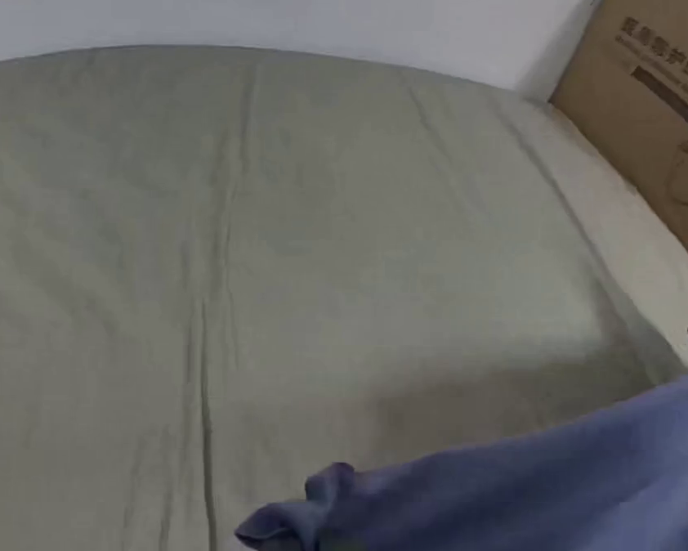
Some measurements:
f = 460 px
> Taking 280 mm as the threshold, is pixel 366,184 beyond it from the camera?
Yes.
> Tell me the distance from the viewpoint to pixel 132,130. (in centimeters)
Approximately 51.3 cm.
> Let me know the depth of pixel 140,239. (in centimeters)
Approximately 38.8 cm.
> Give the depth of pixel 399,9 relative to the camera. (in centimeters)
Approximately 83.4 cm.
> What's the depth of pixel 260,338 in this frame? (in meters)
Approximately 0.348 m.
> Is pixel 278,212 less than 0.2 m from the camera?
No.
